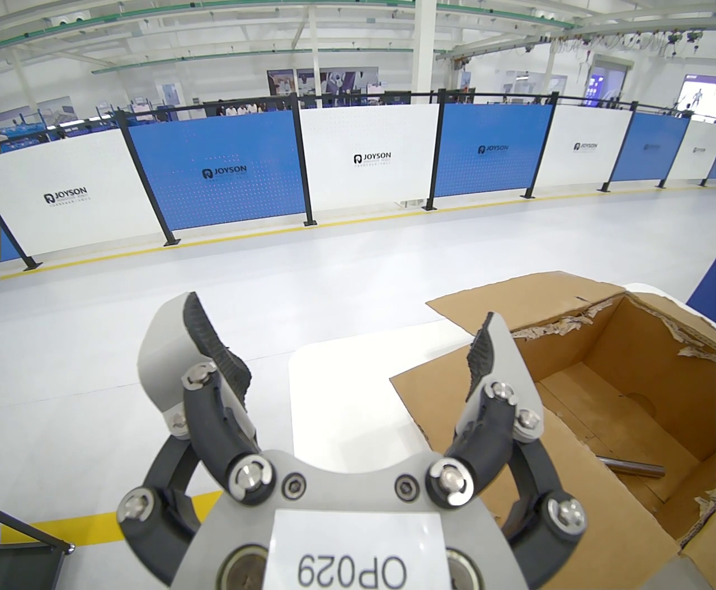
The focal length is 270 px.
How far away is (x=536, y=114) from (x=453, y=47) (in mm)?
7239

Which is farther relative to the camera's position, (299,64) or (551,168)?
(299,64)

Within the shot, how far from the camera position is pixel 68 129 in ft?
6.872

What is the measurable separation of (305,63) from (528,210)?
7181 mm

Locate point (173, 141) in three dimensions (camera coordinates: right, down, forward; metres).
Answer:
(-1.498, -1.376, 2.197)

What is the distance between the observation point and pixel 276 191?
2624 millimetres

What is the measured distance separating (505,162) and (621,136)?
78.05 inches

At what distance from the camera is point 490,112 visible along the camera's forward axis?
8.809ft

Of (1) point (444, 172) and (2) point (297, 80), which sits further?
(2) point (297, 80)

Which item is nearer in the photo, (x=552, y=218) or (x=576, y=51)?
(x=552, y=218)

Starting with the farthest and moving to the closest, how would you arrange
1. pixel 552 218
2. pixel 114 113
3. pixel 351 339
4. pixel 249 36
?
pixel 249 36, pixel 552 218, pixel 114 113, pixel 351 339

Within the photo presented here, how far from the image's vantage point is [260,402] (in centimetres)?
114.8

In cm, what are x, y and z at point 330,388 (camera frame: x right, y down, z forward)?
(-3.0, 15.2, 46.9)

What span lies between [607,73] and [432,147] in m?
9.384

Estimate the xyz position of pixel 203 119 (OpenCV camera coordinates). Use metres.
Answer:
(-1.217, -1.536, 2.173)

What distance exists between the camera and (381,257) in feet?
7.371

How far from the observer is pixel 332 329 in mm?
1523

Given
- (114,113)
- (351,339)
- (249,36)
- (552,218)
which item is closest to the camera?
(351,339)

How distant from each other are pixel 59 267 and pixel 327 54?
8144mm

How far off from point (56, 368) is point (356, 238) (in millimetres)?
2285

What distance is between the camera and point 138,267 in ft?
7.228

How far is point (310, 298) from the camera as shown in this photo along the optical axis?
177.7 centimetres

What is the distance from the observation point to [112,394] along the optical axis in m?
1.196
